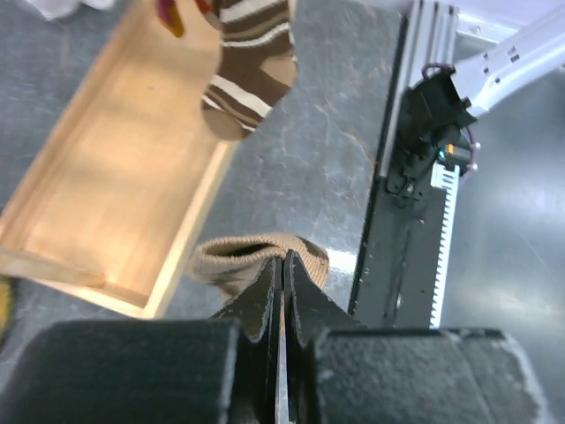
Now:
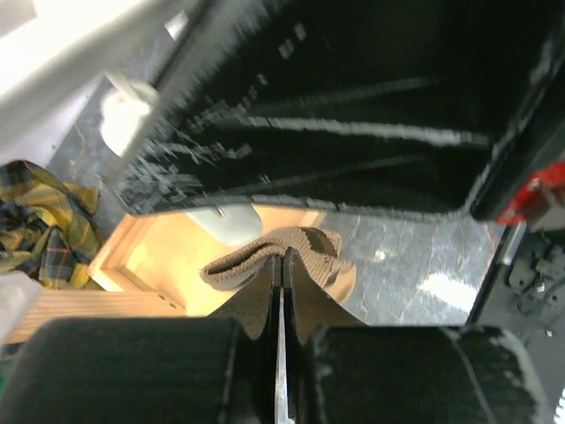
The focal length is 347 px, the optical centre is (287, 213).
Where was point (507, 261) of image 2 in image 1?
[383, 174]
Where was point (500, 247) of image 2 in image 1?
[376, 166]
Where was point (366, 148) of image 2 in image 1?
out of view
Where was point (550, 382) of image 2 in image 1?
[428, 257]
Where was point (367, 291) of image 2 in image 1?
[279, 220]
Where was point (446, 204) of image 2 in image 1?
moved
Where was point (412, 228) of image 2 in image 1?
[307, 161]
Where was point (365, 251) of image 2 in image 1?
[271, 187]
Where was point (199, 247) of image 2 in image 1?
[110, 212]
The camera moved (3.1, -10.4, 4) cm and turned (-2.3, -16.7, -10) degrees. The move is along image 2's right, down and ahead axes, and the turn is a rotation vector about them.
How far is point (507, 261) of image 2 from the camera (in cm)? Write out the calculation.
Match in image 1: (383, 174)
Lens distortion: small
Corrected for the turn = (383, 174) rotated by (2.3, 16.7, 10) degrees = (513, 183)
Disparity in y = 183 - 261 = -78 px
Pixels from centre = 183 - 213 = -30 px
Depth = (focal length * move down - pixels from centre * move ahead) / disparity = (347 * (-10.4) - (-30) * 4) / (-78) = (-3608.8 - (-120)) / (-78) = -3488.8 / (-78) = 44.7 cm
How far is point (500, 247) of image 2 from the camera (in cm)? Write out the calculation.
Match in image 1: (376, 166)
Lens distortion: small
Corrected for the turn = (376, 166) rotated by (2.3, 16.7, 10) degrees = (506, 173)
Disparity in y = 173 - 247 = -74 px
Pixels from centre = 173 - 213 = -40 px
Depth = (focal length * move down - pixels from centre * move ahead) / disparity = (347 * (-10.4) - (-40) * 4) / (-74) = (-3608.8 - (-160)) / (-74) = -3448.8 / (-74) = 46.6 cm
